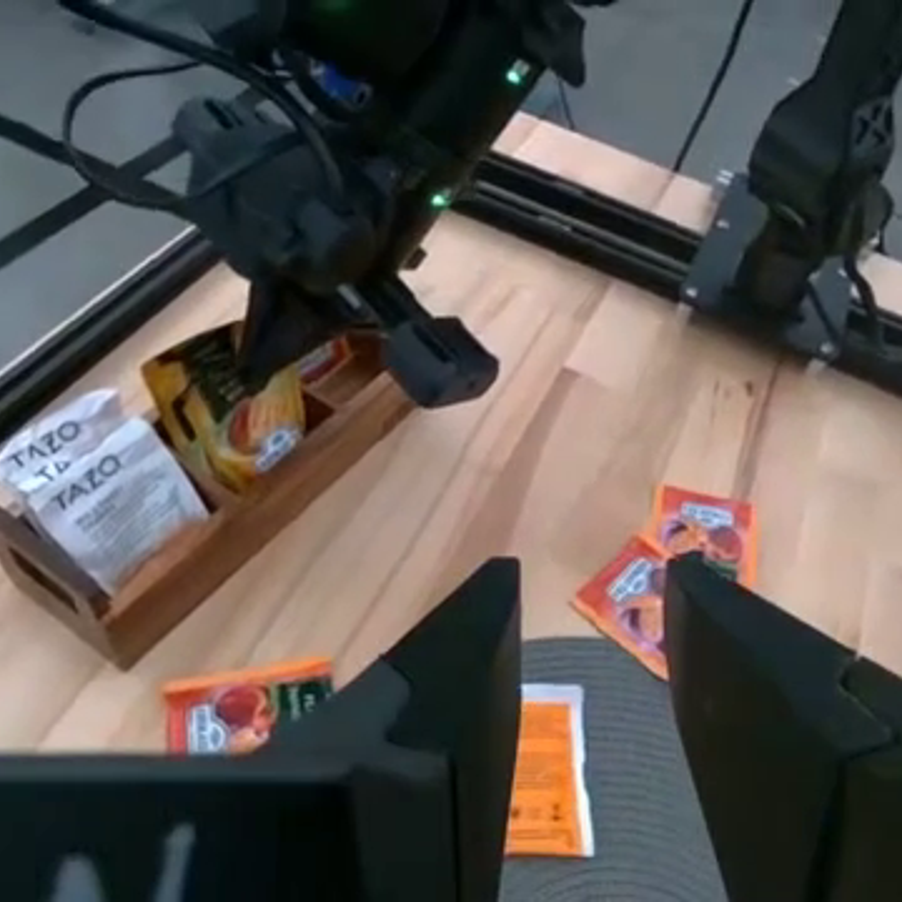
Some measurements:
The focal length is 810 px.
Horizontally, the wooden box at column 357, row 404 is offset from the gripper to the left.
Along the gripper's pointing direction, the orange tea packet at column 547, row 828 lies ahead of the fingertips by 188 mm.
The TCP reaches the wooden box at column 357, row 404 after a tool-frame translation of 103 mm left, 70 mm down and 334 mm forward.
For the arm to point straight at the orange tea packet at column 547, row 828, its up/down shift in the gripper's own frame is 224 mm down.
